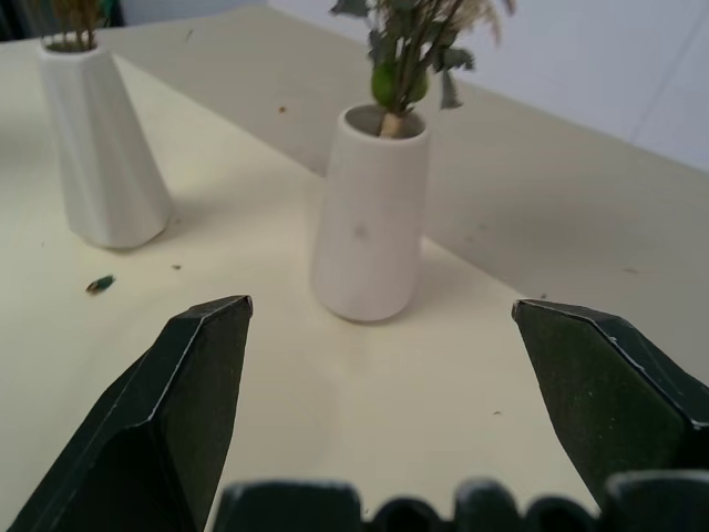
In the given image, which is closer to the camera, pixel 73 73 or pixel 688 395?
pixel 688 395

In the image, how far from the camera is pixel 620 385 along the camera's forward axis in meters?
0.07

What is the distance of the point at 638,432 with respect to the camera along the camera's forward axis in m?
0.07

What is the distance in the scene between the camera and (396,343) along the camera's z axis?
331 mm

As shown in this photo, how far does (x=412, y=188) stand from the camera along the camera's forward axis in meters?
0.26

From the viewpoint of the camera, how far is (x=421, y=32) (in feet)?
0.75

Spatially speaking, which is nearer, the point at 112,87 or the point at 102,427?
the point at 102,427

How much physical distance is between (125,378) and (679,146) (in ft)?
2.30

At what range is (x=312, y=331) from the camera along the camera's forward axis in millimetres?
329

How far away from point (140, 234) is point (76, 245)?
6.2 centimetres

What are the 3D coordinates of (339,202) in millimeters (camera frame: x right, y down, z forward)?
(-6, -39, 273)

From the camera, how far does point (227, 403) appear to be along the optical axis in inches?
3.33

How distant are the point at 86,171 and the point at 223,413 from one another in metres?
0.30

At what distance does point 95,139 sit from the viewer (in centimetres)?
30.1

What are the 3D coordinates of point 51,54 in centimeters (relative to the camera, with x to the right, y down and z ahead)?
(-19.3, -13.6, 28.0)

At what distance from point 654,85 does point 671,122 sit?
0.05 metres

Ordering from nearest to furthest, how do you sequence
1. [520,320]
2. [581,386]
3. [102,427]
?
[102,427] → [581,386] → [520,320]

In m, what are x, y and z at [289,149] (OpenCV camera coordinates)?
(-0.073, -0.143, 0.538)

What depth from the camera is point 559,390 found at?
0.277ft

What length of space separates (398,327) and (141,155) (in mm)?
238

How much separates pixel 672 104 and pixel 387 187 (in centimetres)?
51.2

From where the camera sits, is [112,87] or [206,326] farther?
[112,87]

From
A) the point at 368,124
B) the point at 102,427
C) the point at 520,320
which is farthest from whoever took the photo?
the point at 368,124
